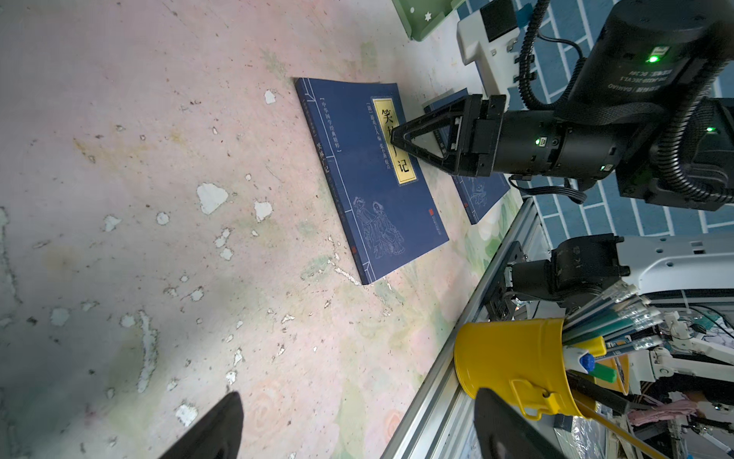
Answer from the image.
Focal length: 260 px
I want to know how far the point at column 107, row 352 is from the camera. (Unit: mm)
125 mm

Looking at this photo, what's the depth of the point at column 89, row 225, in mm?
133 mm

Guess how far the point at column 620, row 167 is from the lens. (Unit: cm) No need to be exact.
22 cm

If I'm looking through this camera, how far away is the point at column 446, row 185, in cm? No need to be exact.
40 cm

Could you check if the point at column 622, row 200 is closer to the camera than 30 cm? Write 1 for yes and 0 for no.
0

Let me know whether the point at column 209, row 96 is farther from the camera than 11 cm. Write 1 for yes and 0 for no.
1

